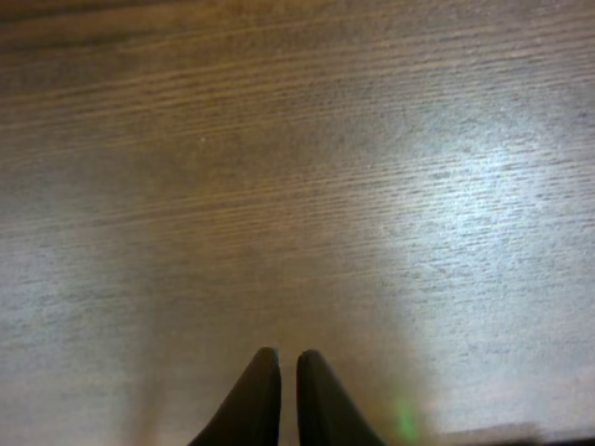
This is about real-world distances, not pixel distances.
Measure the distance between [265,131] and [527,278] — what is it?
150 mm

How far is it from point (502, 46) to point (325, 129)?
68 millimetres

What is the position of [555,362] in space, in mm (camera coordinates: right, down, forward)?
(155, 84, 244)

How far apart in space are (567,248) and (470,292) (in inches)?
1.92

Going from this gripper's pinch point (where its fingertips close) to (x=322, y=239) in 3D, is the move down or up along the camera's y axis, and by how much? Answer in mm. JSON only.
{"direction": "up", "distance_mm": 27}

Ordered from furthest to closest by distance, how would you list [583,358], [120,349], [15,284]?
[583,358]
[120,349]
[15,284]

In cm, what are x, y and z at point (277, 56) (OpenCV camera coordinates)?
(-0.7, -5.7, 13.7)

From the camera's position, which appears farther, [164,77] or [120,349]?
[120,349]

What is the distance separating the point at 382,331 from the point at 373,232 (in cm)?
6.6

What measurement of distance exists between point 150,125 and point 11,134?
5.1 cm

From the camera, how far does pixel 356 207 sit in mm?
173

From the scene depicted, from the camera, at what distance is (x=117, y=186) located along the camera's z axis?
0.16m

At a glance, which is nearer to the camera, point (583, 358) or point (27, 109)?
point (27, 109)

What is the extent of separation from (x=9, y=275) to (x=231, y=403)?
16.5cm

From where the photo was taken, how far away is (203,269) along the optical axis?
0.607 ft

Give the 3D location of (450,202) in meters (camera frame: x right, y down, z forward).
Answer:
(0.066, -0.009, 0.174)

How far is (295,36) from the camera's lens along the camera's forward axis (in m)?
0.13

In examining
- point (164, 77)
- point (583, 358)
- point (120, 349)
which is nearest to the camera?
point (164, 77)

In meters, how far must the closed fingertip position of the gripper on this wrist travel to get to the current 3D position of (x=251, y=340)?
0.12

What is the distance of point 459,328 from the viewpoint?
0.722 ft

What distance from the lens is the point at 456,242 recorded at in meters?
0.19

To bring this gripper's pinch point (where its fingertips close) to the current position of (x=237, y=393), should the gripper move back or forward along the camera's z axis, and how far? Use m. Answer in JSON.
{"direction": "back", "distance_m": 0.025}

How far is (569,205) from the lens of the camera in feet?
0.59

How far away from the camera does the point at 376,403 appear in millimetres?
254

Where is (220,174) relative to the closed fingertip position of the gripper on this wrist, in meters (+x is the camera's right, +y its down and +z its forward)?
(-0.028, -0.054, 0.065)

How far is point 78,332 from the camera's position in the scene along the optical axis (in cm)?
20.2

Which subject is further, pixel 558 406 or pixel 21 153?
pixel 558 406
